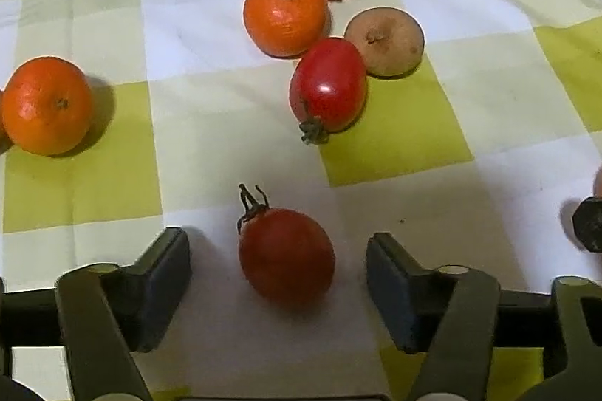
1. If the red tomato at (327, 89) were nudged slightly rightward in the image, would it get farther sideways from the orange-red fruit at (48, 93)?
Yes
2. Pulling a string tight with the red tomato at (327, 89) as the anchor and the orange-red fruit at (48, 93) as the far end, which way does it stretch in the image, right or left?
Left
